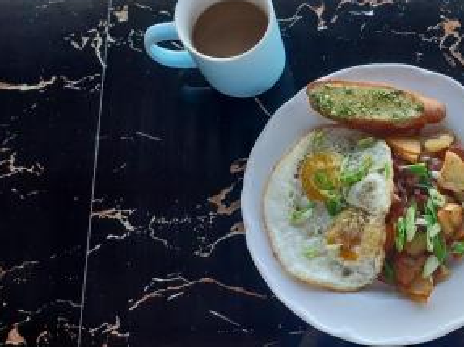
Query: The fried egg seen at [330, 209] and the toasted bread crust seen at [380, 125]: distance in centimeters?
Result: 8.8
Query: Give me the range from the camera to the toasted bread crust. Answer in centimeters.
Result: 116.1
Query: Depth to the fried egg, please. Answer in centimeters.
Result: 114.1
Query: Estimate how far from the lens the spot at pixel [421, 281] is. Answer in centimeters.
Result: 113.6
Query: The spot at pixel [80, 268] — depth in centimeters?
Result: 122.7
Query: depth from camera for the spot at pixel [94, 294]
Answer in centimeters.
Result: 121.9
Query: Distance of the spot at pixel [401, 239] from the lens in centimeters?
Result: 112.4
